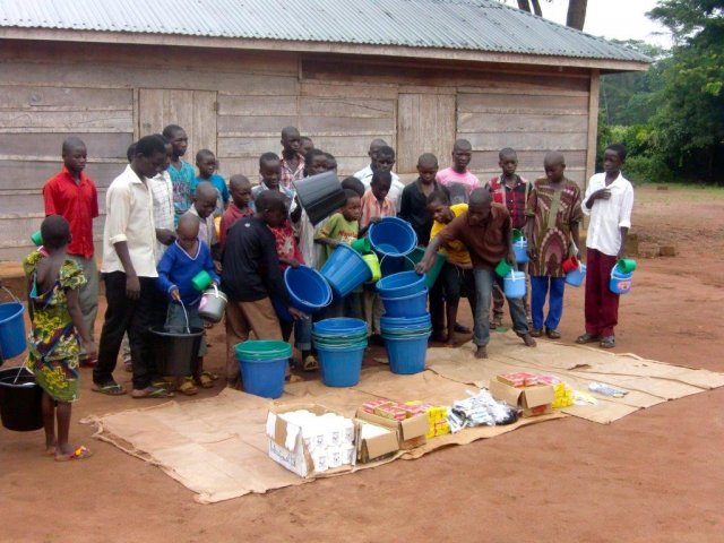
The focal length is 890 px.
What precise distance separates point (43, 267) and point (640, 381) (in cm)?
440

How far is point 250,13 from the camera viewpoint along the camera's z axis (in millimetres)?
11023

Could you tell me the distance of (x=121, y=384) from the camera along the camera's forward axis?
685 centimetres

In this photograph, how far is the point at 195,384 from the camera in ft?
22.4

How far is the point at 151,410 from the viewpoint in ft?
19.8

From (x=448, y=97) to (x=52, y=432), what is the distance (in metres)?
8.56

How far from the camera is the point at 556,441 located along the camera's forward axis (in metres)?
5.52

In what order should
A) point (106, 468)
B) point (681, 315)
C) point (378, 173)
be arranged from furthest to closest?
point (681, 315) > point (378, 173) > point (106, 468)

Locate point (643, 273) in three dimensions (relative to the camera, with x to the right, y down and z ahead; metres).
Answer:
(4.00, 0.02, 12.73)

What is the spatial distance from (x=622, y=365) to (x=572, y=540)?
3407 millimetres

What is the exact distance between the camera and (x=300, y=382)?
6.80 metres

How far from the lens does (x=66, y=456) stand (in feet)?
16.8

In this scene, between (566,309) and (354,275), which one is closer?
(354,275)

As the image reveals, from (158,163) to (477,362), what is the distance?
3053 millimetres

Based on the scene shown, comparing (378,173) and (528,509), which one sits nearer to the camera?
(528,509)

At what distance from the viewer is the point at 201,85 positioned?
1057 cm

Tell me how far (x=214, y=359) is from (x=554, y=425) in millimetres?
3242

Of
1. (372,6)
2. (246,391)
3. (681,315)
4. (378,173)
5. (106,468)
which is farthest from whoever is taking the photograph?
(372,6)

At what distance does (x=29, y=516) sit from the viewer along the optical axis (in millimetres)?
4324

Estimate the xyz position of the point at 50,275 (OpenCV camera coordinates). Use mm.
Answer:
(-1716, 22, 4918)

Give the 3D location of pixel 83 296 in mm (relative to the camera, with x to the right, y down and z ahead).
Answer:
(-2223, 203, 7121)

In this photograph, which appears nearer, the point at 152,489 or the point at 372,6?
the point at 152,489

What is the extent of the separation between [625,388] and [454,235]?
182cm
